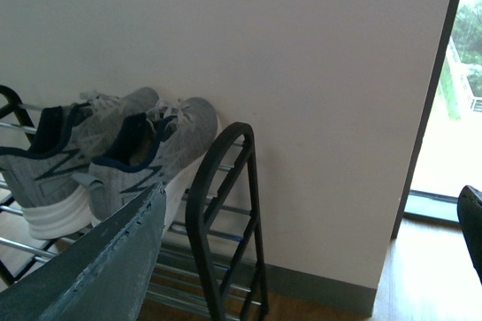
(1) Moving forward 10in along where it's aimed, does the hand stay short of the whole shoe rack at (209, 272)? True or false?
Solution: false
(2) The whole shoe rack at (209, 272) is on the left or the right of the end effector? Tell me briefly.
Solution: I'd say left.
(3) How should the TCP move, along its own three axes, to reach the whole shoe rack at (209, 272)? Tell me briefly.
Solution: It's 3.6in left, 10.9in down and 6.8in forward in the gripper's frame.
